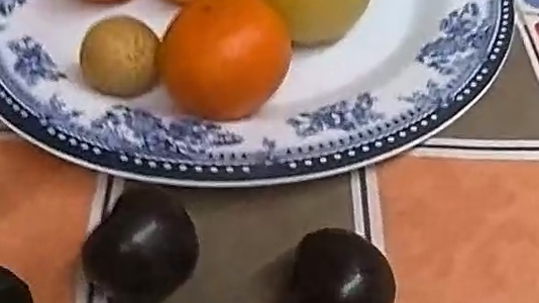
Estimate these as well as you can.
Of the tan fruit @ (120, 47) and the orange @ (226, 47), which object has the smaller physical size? the tan fruit
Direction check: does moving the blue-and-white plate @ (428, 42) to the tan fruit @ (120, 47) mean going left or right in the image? left
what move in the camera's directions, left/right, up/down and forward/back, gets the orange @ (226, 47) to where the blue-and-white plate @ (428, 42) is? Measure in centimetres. 6.5 centimetres right, then 1.0 centimetres up, then 4.3 centimetres forward
